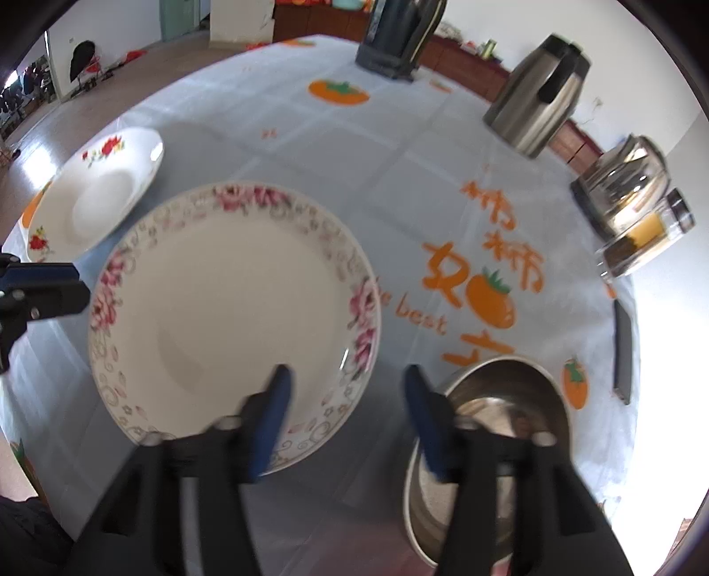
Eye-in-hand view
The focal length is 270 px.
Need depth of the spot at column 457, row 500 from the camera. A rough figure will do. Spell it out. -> forty-eight millimetres
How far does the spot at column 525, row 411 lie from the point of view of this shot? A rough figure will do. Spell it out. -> one hundred thirty-seven millimetres
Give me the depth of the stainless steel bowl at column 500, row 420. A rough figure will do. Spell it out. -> one hundred forty-one millimetres
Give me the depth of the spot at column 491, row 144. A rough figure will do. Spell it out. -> three hundred thirty-eight millimetres
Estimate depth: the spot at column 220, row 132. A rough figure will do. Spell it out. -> two hundred thirty millimetres
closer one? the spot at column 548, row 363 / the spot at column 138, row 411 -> the spot at column 138, row 411
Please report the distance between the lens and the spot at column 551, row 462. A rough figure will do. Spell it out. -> fifty-two millimetres
